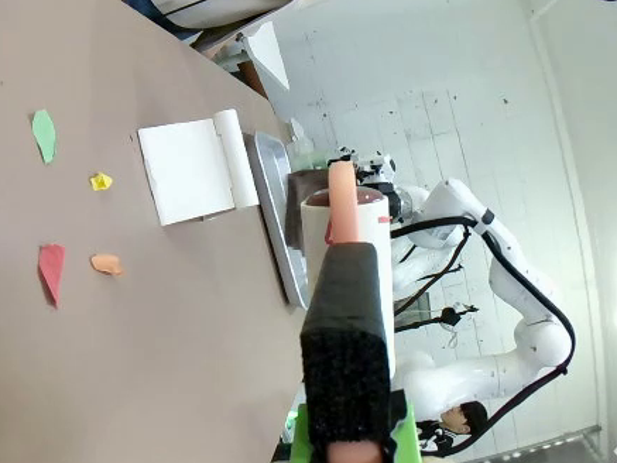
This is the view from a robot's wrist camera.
Input: Farther one, the spot at pixel (571,182) or the black oblong block at pixel (345,329)?
Output: the spot at pixel (571,182)
Input: what is distance between the black oblong block at pixel (345,329) and the spot at pixel (161,297)
Output: 0.395m
Input: How far does the spot at pixel (273,350) lie from the point of view of this shot?
Output: 0.783m
